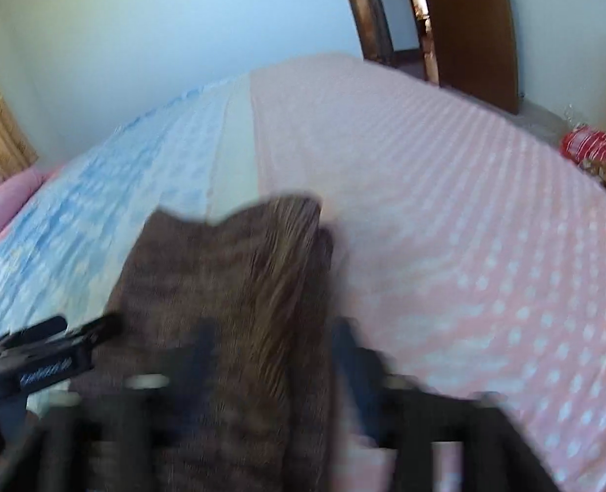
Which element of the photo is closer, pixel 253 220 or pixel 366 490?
pixel 366 490

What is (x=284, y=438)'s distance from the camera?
12.8 cm

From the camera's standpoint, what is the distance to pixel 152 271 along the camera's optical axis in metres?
0.23

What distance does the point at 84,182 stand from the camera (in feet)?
2.17

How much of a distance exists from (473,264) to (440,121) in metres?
0.27

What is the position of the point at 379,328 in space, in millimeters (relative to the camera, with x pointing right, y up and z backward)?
(49, -52, -182)

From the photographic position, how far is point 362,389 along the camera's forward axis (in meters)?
0.08

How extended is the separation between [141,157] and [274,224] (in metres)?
0.56

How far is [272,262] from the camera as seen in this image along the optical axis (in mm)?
200

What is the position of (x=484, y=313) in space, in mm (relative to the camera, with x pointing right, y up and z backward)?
(119, -43, -166)

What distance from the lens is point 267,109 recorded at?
0.59 m

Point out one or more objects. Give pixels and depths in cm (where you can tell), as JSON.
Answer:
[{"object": "red cloth", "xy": [603, 149]}, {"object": "pink dotted cover", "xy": [490, 227], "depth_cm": 21.4}, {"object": "garment", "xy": [230, 291], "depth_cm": 20.1}]

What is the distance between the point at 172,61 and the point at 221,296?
84.51 inches

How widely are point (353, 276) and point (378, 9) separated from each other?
4.00 meters

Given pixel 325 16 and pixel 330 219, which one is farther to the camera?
pixel 325 16

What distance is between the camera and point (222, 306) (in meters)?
0.20

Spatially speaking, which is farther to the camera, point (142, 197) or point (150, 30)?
point (150, 30)

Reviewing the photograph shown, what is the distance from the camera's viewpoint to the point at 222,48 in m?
1.69
